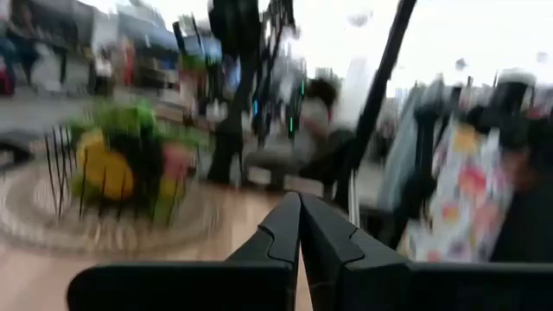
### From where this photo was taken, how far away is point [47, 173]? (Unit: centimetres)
52.4 centimetres.

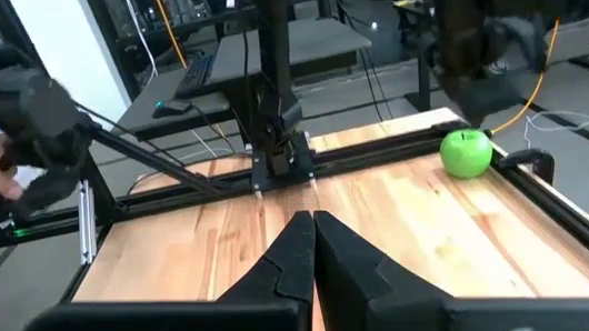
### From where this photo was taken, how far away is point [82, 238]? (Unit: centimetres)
64.3 centimetres.

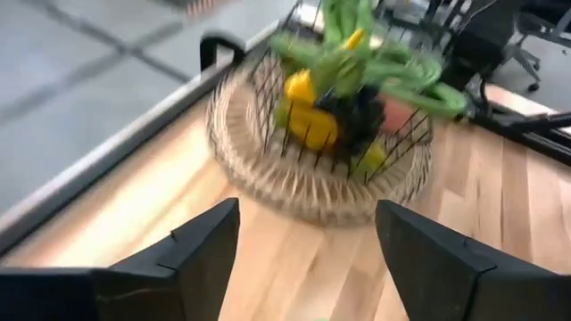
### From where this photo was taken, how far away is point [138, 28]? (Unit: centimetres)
201.5 centimetres.

